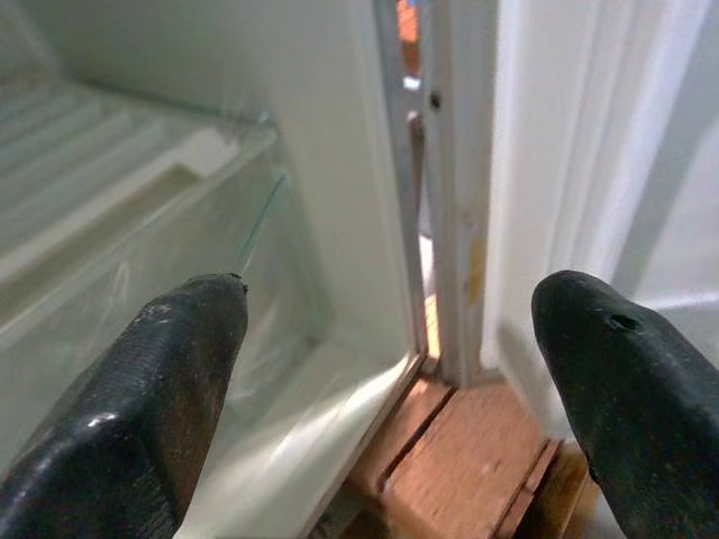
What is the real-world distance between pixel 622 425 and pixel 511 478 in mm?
373

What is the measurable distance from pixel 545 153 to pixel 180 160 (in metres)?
0.198

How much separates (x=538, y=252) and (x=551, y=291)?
20.6 centimetres

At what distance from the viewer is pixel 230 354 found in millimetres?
92

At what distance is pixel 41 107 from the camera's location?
1.014 feet

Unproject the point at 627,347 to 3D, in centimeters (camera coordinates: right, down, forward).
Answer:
(3.9, 1.2, 6.8)

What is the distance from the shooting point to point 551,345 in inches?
3.65

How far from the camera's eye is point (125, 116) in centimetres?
28.0

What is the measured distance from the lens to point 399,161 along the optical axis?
280 millimetres

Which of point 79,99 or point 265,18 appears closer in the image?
point 265,18

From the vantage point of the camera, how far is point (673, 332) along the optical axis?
0.229 ft

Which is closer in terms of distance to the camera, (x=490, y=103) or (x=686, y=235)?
(x=490, y=103)

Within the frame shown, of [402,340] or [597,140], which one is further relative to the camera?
[402,340]

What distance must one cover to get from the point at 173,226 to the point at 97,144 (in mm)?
65

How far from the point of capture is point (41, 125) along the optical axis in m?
0.289

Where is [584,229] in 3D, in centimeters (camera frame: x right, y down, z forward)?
(13.6, -2.5, 28.1)

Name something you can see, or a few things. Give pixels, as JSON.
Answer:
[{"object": "glass-fronted drawer", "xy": [135, 270]}]

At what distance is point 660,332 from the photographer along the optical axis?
0.225ft
